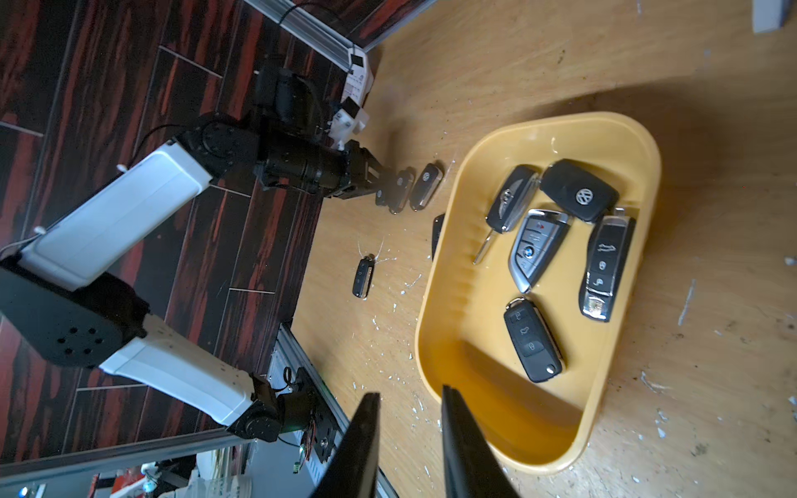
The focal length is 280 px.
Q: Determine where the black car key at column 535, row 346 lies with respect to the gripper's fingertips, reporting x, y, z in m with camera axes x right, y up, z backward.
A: [0.115, -0.031, -0.148]
